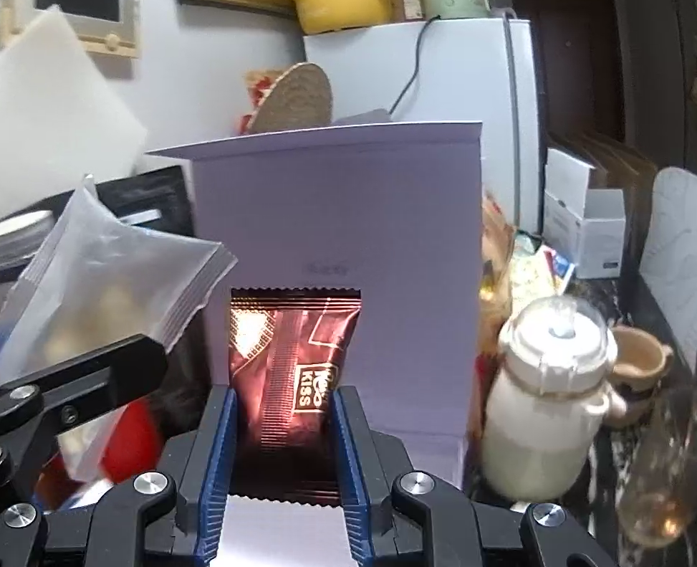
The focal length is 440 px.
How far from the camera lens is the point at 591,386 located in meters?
0.27

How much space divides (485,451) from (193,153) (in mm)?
328

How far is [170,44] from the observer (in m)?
0.61

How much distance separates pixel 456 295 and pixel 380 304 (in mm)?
55

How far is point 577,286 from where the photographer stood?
0.66m

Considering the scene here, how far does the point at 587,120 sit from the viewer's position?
3.11 metres

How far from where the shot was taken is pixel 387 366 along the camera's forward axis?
1.070 feet

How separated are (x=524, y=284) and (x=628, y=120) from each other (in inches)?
133.56

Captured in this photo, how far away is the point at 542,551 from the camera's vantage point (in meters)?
0.06

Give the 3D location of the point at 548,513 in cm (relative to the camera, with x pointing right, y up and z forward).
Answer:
(3.9, -4.2, 6.9)

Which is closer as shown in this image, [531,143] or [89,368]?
[89,368]

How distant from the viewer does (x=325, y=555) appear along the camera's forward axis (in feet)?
0.95

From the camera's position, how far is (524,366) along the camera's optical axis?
283 mm

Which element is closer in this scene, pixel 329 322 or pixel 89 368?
pixel 89 368

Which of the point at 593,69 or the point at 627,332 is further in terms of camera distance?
the point at 593,69

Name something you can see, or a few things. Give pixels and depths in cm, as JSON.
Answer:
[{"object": "open lavender box", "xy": [337, 216], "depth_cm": 30.5}, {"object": "maroon foil packet", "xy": [290, 359], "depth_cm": 12.5}]

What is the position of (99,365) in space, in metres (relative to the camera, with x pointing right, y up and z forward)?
(-0.069, -0.023, 0.107)

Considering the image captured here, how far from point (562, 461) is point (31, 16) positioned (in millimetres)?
688
